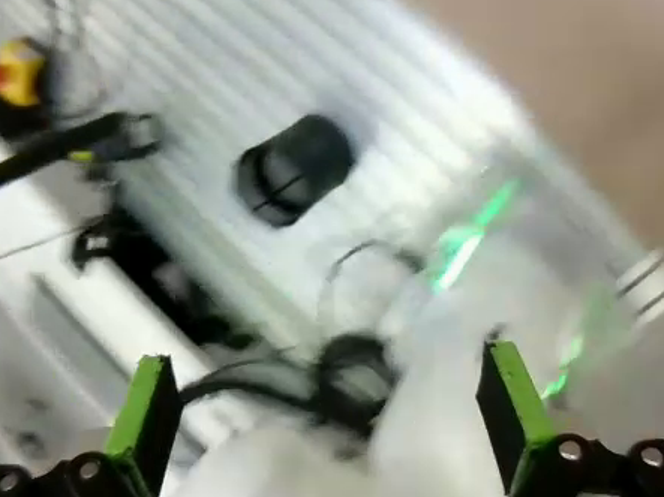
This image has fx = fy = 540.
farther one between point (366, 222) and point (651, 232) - Point (366, 222)
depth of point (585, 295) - 48.0 centimetres
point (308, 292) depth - 66.4 centimetres
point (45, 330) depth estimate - 83.9 centimetres
